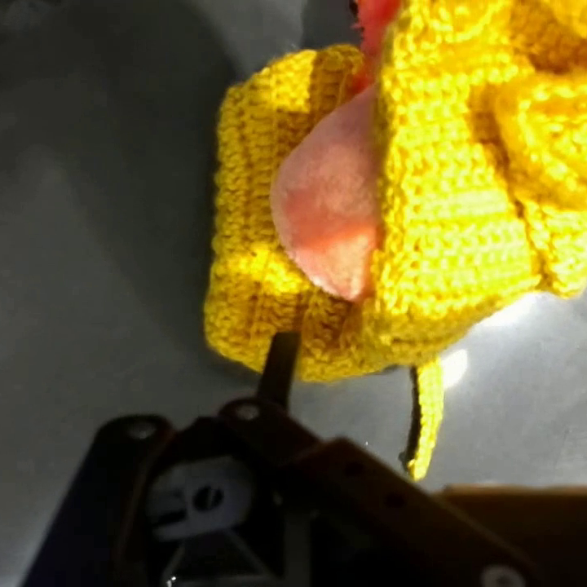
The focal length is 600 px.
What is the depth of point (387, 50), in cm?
18.2
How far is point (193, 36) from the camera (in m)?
0.278
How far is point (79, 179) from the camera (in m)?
0.281
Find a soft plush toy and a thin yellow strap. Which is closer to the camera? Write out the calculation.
Soft plush toy: pixel (457, 161), depth ~ 18.9 cm
Thin yellow strap: pixel (429, 396), depth ~ 28.5 cm
Depths: 18.9 < 28.5
Answer: soft plush toy
